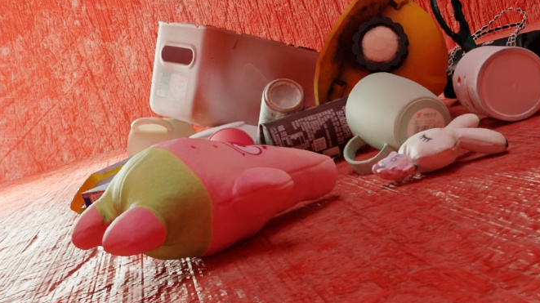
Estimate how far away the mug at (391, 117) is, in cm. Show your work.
Edges: (343, 156), (439, 97)
True span ≈ 11.5 cm
Apparent span = √((439 - 343)² + (156 - 97)²) = 113 px
Focal length ≈ 750 px
Depth = focal length × true span / apparent span = 750 × 11.5 / 113 = 76.3 cm
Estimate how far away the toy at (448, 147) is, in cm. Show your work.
Edges: (372, 170), (501, 134)
True span ≈ 11.9 cm
Apparent span = √((501 - 372)² + (170 - 134)²) = 134 px
Depth = focal length × true span / apparent span = 750 × 11.9 / 134 = 66.6 cm
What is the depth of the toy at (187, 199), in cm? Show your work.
Edges: (72, 239), (336, 167)
True span ≈ 22.2 cm
Apparent span = √((336 - 72)² + (239 - 167)²) = 274 px
Depth = focal length × true span / apparent span = 750 × 22.2 / 274 = 60.8 cm
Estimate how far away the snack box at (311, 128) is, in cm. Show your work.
Edges: (258, 142), (346, 116)
True span ≈ 11.0 cm
Apparent span = √((346 - 258)² + (142 - 116)²) = 92 px
Depth = focal length × true span / apparent span = 750 × 11.0 / 92 = 89.7 cm
